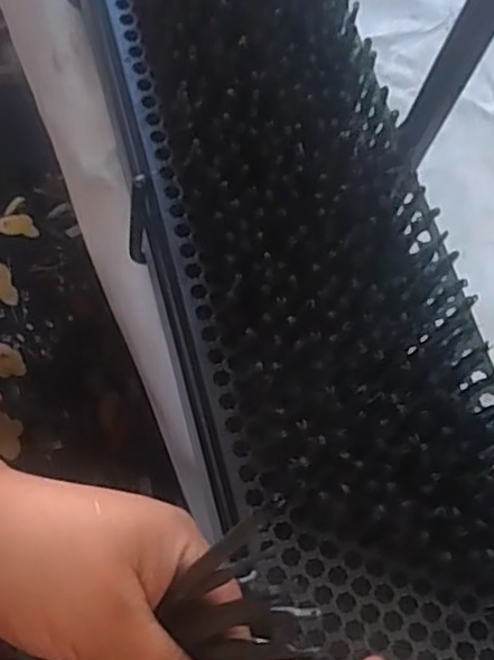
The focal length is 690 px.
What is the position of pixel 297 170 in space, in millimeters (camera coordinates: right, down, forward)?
(21, -71, 349)

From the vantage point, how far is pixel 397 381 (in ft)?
1.002

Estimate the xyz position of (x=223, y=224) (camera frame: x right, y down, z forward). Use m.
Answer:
(-0.013, -0.045, 0.330)

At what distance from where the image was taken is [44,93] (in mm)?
543

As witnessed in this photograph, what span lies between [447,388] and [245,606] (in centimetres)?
13.3

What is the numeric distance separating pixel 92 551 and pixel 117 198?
1.010 ft

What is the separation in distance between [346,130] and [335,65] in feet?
0.136

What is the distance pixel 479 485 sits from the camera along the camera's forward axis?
291 mm

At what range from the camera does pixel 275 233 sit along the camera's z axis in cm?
33.0

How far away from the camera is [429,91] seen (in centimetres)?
39.3

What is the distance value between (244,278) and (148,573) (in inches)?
5.58

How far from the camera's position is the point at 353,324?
0.317 meters

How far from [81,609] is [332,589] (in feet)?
0.398

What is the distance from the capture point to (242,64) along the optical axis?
0.375 meters

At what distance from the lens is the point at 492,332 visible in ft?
1.507

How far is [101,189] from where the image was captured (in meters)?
0.492

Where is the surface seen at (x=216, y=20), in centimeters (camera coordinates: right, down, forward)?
(-1.8, -15.1, 38.6)
